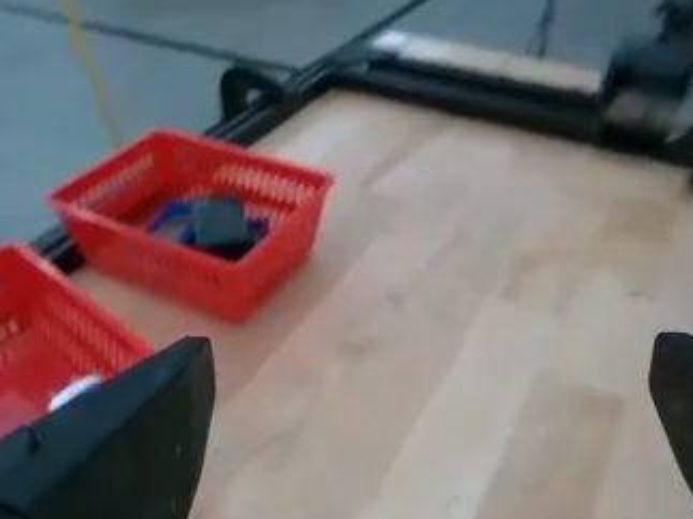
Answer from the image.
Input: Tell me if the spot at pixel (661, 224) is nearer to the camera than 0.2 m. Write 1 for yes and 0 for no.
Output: 0
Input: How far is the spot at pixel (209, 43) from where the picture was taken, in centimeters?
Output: about 305.9 cm
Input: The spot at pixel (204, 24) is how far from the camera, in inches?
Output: about 128.0 in
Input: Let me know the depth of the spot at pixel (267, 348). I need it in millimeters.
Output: about 415 mm
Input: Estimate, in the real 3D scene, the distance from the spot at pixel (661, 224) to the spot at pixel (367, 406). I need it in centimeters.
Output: about 28.0 cm
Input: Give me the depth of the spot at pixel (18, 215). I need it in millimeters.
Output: about 2001 mm
